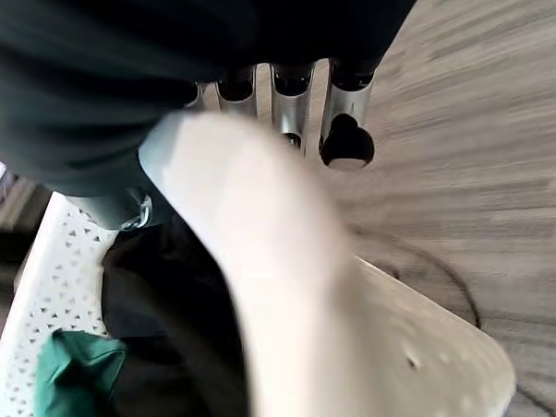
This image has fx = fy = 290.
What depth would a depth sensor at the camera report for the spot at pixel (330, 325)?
~8.0 cm

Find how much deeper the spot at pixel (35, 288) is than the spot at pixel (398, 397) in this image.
~5.7 cm

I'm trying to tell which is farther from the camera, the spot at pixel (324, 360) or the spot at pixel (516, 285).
The spot at pixel (516, 285)

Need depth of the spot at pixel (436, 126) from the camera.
~82.0 cm

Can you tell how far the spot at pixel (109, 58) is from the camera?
~4.8 cm

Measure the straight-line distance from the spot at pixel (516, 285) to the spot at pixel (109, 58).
~72.4 cm

